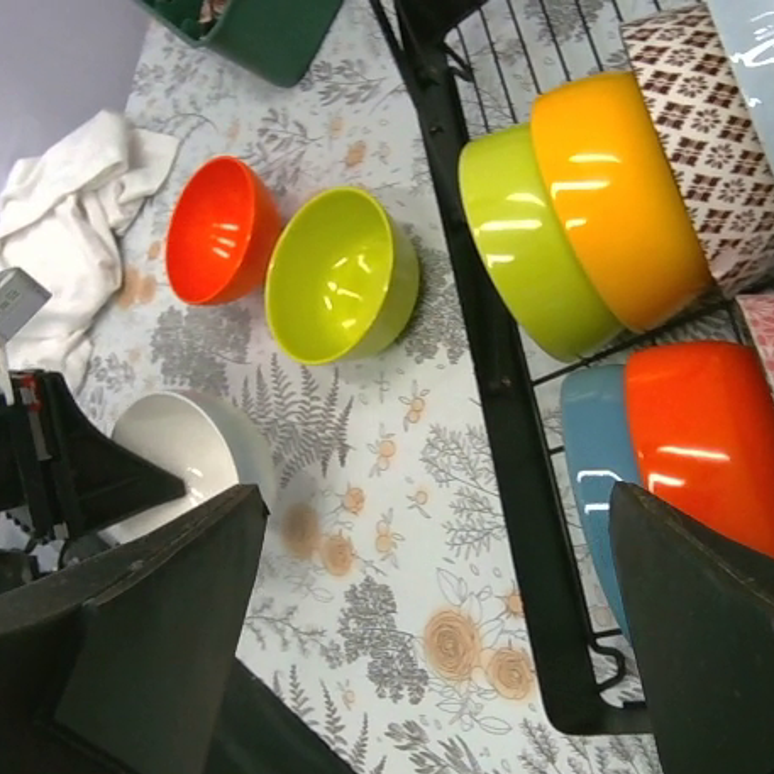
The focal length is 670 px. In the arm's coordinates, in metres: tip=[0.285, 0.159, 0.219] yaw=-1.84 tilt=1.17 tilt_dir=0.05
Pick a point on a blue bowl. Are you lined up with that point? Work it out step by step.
Blue bowl: pixel (600, 453)
Spot straight below the gripper: (592, 513)
Gap right in the picture ≈ 0.002 m
Gap up in the picture ≈ 0.019 m
Picture right, in the arm's axes = (cos(yaw), sin(yaw)) = (cos(-1.84), sin(-1.84)) = (-0.266, -0.964)
Picture up, in the arm's axes = (-sin(yaw), cos(yaw)) = (0.964, -0.266)
Move = gap right × picture right + gap up × picture up = 0.002 × (-0.266, -0.964) + 0.019 × (0.964, -0.266) = (0.018, -0.007) m
Target = tip + move = (0.285, 0.159) + (0.018, -0.007) = (0.303, 0.152) m
Length of the move = √(0.018² + (-0.007)²) = 0.019 m
Lined up (within 0.02 m)? 0.019 < 0.02, so yes
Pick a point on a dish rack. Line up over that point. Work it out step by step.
Dish rack: pixel (476, 60)
Spot straight below the gripper: (592, 513)
Gap right in the picture ≈ -0.117 m
Gap up in the picture ≈ 0.295 m
Picture right, in the arm's axes = (cos(yaw), sin(yaw)) = (cos(-1.84), sin(-1.84)) = (-0.266, -0.964)
Picture up, in the arm's axes = (-sin(yaw), cos(yaw)) = (0.964, -0.266)
Move = gap right × picture right + gap up × picture up = -0.117 × (-0.266, -0.964) + 0.295 × (0.964, -0.266) = (0.316, 0.034) m
Target = tip + move = (0.285, 0.159) + (0.316, 0.034) = (0.601, 0.193) m
Length of the move = √(0.316² + 0.034²) = 0.318 m
Lined up before the move (within 0.02 m)? 0.318 ≥ 0.02, so no
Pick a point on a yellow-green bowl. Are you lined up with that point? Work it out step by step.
Yellow-green bowl: pixel (344, 278)
Spot straight below the gripper: (592, 513)
Gap right in the picture ≈ -0.223 m
Gap up in the picture ≈ 0.169 m
Picture right, in the arm's axes = (cos(yaw), sin(yaw)) = (cos(-1.84), sin(-1.84)) = (-0.266, -0.964)
Picture up, in the arm's axes = (-sin(yaw), cos(yaw)) = (0.964, -0.266)
Move = gap right × picture right + gap up × picture up = -0.223 × (-0.266, -0.964) + 0.169 × (0.964, -0.266) = (0.222, 0.170) m
Target = tip + move = (0.285, 0.159) + (0.222, 0.170) = (0.507, 0.329) m
Length of the move = √(0.222² + 0.170²) = 0.280 m
Lined up (within 0.02 m)? 0.280 ≥ 0.02, so no
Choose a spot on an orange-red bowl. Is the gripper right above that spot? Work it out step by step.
Orange-red bowl: pixel (224, 227)
Spot straight below the gripper: (592, 513)
Gap right in the picture ≈ -0.335 m
Gap up in the picture ≈ 0.232 m
Picture right, in the arm's axes = (cos(yaw), sin(yaw)) = (cos(-1.84), sin(-1.84)) = (-0.266, -0.964)
Picture up, in the arm's axes = (-sin(yaw), cos(yaw)) = (0.964, -0.266)
Move = gap right × picture right + gap up × picture up = -0.335 × (-0.266, -0.964) + 0.232 × (0.964, -0.266) = (0.313, 0.261) m
Target = tip + move = (0.285, 0.159) + (0.313, 0.261) = (0.598, 0.420) m
Length of the move = √(0.313² + 0.261²) = 0.408 m
Lined up (within 0.02 m)? 0.408 ≥ 0.02, so no
